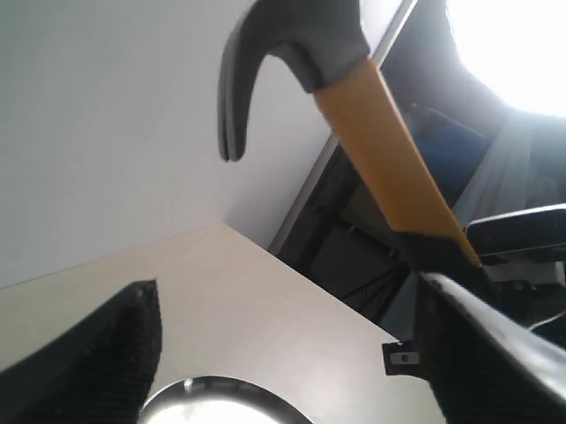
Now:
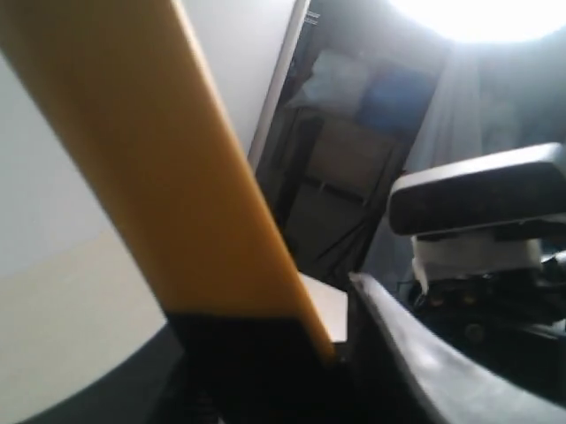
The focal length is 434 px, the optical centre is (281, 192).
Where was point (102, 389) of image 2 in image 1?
on the gripper
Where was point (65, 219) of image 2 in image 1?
[161, 211]
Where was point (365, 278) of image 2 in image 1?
on the gripper
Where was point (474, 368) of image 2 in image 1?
on the gripper
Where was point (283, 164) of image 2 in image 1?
[318, 198]
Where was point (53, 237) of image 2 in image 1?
[149, 224]
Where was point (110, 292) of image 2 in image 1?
[188, 281]
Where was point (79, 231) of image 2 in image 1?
[166, 224]
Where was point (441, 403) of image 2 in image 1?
on the gripper
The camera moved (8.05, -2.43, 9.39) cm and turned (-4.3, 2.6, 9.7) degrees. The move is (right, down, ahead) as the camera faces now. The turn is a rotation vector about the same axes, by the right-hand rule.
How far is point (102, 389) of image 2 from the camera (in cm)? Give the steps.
In image 1: it moves with the camera, so can't triangulate
Depth by eye ≈ 6.8 cm
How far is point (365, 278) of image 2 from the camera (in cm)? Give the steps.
In image 1: it moves with the camera, so can't triangulate
Depth by eye ≈ 11.2 cm
